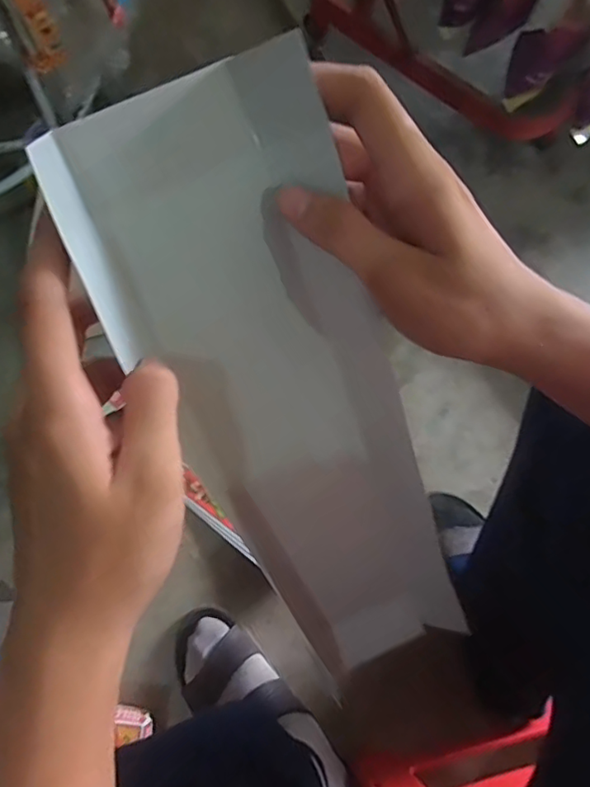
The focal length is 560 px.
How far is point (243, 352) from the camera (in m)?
0.284
